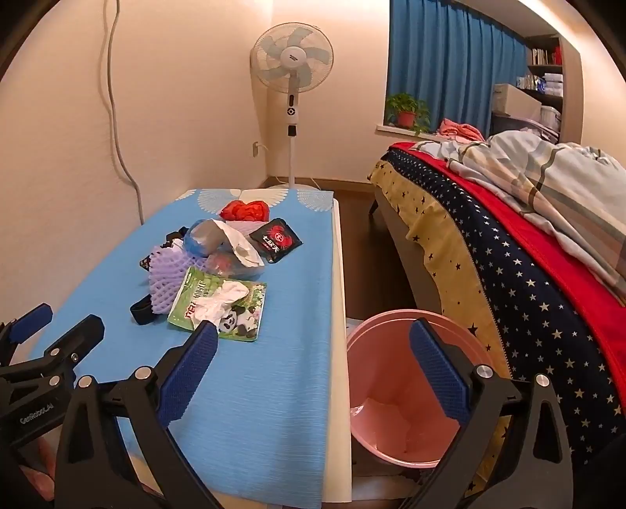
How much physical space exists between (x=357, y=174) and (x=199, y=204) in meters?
1.28

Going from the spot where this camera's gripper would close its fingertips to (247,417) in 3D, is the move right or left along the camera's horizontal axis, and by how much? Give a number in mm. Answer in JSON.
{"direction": "left", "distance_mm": 63}

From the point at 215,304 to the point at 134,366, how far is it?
139 millimetres

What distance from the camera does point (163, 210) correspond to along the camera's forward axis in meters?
0.54

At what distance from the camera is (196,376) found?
0.08m

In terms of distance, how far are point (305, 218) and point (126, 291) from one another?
0.40 m

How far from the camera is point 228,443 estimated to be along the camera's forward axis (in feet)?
0.53

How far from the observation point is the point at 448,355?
0.07 meters

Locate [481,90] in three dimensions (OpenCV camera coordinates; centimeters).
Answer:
(167.5, -165.9, 149.9)

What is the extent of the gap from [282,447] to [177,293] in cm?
23.2

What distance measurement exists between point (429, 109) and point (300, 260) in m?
2.22

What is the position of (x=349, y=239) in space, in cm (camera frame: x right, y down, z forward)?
(17.8, -8.7, 116.4)

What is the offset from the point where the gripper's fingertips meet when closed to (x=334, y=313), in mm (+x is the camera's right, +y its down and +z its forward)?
(26, 35, 173)

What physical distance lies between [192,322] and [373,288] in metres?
0.71

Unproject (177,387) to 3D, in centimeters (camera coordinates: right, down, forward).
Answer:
(-4.6, 4.4, 6.3)

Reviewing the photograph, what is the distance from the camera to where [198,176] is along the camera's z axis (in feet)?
2.41

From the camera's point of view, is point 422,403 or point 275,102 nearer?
point 422,403

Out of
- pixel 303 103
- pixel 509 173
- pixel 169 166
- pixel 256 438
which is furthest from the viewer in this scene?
pixel 303 103

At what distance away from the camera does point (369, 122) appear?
4.588ft

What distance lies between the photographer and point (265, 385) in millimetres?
220

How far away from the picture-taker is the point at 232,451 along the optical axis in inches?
6.11

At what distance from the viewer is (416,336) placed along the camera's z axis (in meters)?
0.10

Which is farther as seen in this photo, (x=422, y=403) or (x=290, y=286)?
(x=422, y=403)

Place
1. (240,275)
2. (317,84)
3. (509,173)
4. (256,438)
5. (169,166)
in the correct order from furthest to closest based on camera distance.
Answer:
1. (317,84)
2. (169,166)
3. (509,173)
4. (240,275)
5. (256,438)

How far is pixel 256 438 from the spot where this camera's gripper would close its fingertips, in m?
0.14

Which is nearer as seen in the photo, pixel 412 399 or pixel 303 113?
pixel 412 399

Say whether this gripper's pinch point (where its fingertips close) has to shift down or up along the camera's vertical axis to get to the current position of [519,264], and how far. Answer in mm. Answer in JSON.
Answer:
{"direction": "up", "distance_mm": 27}
